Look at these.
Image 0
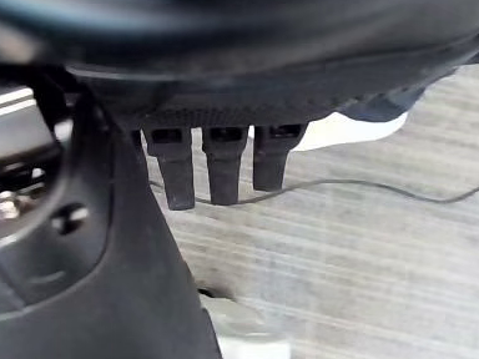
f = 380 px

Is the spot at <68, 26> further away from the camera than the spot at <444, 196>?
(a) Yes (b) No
b
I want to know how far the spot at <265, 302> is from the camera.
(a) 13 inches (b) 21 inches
b
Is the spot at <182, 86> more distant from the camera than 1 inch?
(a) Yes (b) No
a
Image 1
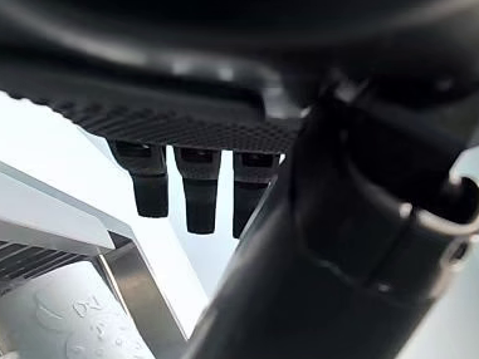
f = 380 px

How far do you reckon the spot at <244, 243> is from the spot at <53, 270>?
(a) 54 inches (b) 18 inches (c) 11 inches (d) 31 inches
c
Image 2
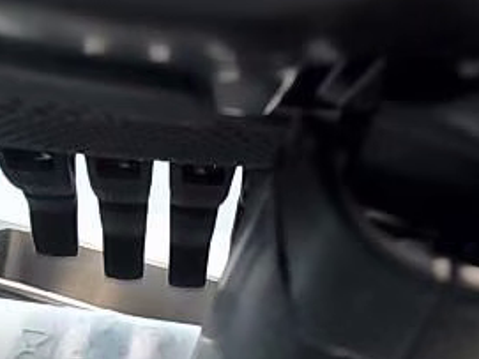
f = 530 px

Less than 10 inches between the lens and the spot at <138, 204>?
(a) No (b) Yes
b
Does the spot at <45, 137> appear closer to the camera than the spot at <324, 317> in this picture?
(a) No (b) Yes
a
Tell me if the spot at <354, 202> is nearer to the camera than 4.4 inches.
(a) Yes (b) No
a
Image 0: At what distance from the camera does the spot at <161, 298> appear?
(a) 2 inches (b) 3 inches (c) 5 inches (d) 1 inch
b
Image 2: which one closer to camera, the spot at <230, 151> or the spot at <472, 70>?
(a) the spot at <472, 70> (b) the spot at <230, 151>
a
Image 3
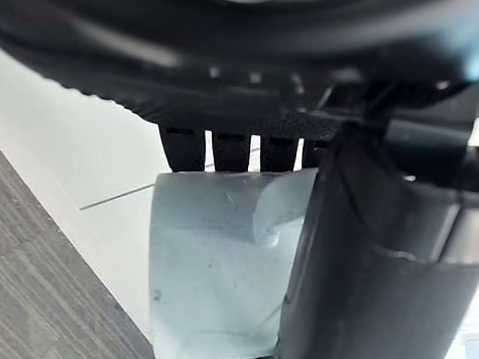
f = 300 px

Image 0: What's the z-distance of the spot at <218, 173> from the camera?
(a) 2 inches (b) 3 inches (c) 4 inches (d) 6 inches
d
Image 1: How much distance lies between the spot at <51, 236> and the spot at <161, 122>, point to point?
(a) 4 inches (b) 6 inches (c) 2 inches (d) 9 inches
d
